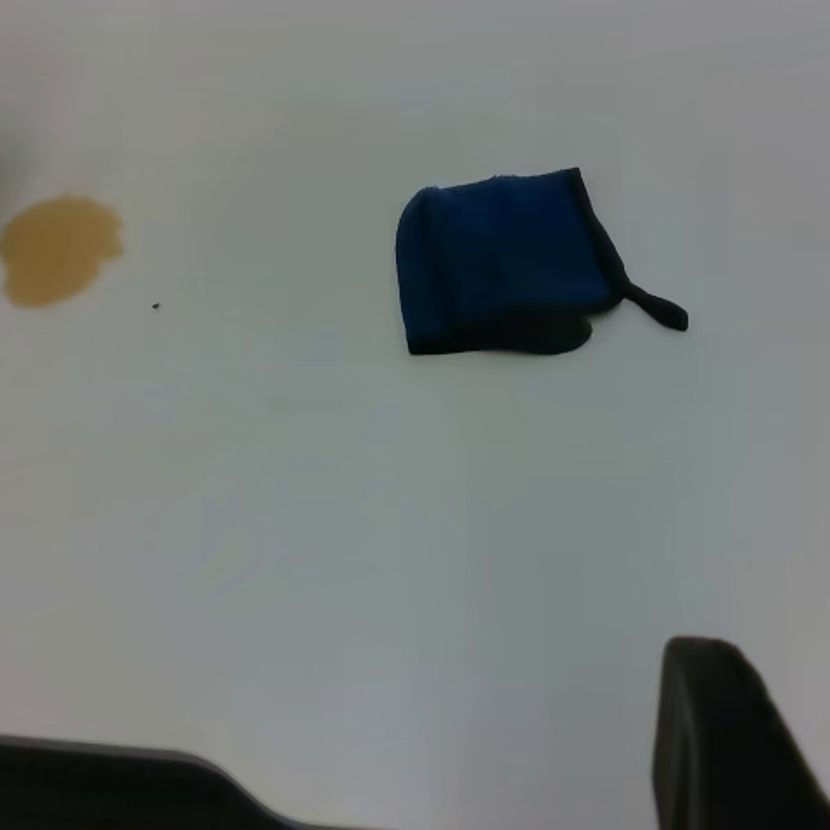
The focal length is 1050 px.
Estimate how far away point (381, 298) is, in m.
0.601
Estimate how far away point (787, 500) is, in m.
0.530
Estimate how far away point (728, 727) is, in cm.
10.1
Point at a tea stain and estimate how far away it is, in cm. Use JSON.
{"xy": [56, 246], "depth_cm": 62.1}
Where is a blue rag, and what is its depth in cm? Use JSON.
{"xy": [505, 258], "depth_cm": 60.0}
